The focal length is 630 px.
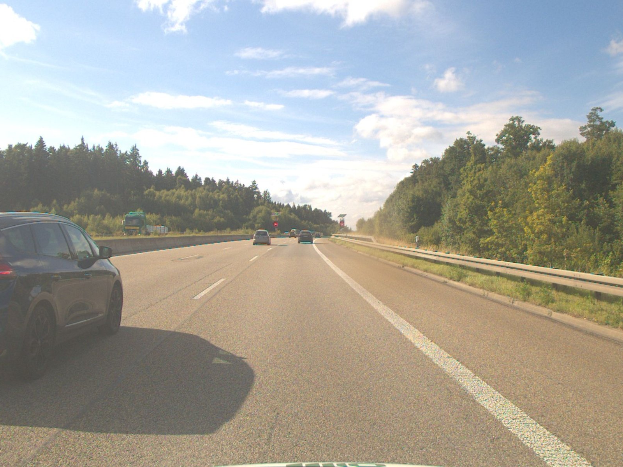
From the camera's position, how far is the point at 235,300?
43.9 feet

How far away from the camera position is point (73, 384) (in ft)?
19.9

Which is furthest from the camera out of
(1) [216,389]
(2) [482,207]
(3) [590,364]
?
(2) [482,207]

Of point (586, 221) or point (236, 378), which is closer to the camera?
point (236, 378)

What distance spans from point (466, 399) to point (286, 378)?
181cm

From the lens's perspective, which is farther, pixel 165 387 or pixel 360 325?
pixel 360 325

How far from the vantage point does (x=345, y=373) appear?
21.9 feet

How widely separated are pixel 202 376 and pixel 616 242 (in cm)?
4515

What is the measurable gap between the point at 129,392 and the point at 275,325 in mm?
4323

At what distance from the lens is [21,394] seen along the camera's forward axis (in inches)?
224

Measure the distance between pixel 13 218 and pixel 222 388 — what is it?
265 cm

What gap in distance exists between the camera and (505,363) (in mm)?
7431

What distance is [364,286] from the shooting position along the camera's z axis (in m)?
17.3

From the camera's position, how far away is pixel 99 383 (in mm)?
6119

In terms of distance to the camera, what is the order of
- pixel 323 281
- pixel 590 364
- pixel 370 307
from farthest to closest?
pixel 323 281 > pixel 370 307 > pixel 590 364

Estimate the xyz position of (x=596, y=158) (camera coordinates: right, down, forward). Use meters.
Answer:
(27.82, -6.97, 61.81)

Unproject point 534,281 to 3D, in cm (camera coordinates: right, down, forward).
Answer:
(573, 117, 1626)

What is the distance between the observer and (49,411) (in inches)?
204

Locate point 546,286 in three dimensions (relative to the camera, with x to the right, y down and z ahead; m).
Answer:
(4.90, 1.05, 13.16)

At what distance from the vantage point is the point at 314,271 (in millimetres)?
23289

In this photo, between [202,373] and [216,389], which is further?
[202,373]

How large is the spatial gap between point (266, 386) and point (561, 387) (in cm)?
293

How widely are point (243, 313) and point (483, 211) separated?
31.1 meters
